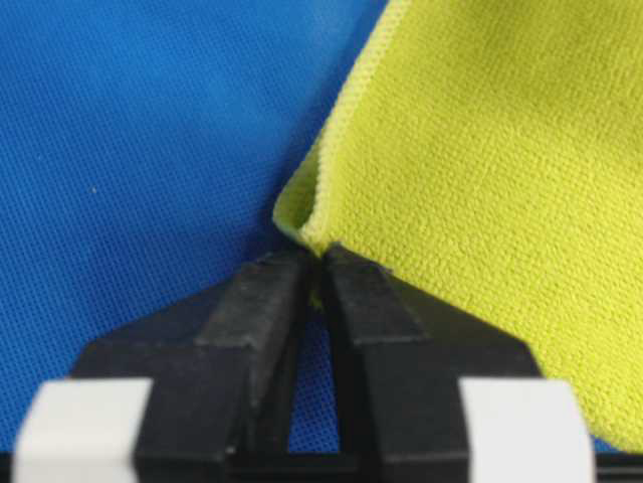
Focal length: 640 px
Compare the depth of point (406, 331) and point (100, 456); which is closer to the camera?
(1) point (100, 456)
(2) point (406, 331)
1

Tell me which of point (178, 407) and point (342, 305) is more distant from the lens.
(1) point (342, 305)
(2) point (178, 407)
1

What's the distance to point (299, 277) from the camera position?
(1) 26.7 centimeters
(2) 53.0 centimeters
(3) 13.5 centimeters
3

